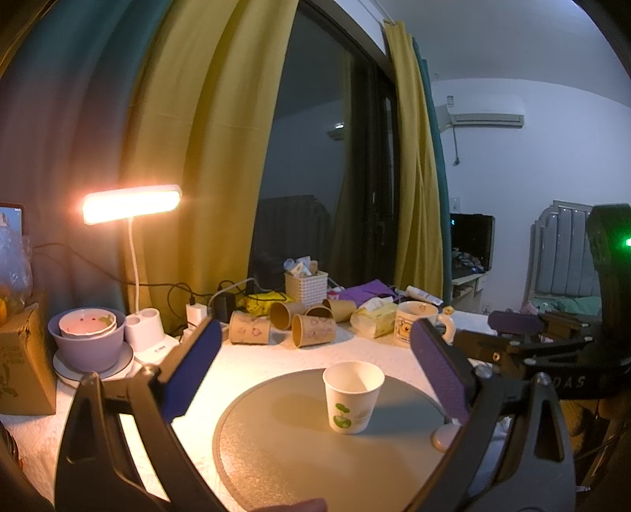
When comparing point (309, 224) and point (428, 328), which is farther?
point (309, 224)

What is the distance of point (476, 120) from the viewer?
5.676 ft

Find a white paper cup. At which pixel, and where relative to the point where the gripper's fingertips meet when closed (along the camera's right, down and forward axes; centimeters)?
[352, 396], offset (4.2, 11.6, 9.5)

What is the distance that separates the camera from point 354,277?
140.7cm

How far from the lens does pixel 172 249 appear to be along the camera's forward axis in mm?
478

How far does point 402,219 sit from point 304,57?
989mm

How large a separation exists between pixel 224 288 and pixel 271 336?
0.161m

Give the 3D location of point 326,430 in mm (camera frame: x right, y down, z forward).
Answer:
(16, 225, 251)

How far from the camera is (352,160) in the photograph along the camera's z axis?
1.350 meters

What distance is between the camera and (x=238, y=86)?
45.7 centimetres

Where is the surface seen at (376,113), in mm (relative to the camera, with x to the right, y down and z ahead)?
(378, -859, 1239)

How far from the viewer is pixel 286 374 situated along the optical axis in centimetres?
38.7

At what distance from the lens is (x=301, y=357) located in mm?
455

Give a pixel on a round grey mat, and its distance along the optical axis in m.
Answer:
(276, 453), 0.207 m

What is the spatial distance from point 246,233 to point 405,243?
0.941m

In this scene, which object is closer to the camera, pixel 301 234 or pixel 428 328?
pixel 428 328

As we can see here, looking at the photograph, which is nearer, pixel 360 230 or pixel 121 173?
pixel 121 173

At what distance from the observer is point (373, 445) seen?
0.720 feet

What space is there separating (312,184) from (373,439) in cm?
102.5
